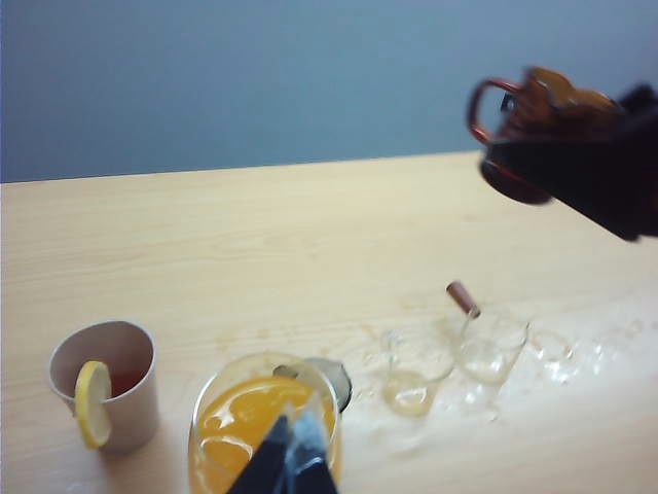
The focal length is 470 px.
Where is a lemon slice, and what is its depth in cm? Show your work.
Location: (93, 385)
Edge pixels: (93, 361), (93, 448)
Size in pixels = 448 - 361 = 87 px
True size ≈ 5.5 cm
Distance = focal length * true size / size in pixels = 470 * 5.5 / 87 = 29.7 cm
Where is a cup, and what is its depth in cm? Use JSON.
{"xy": [117, 344], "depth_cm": 38.4}
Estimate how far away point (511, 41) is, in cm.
84.9
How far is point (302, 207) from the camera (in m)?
0.685
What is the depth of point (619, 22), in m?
0.868
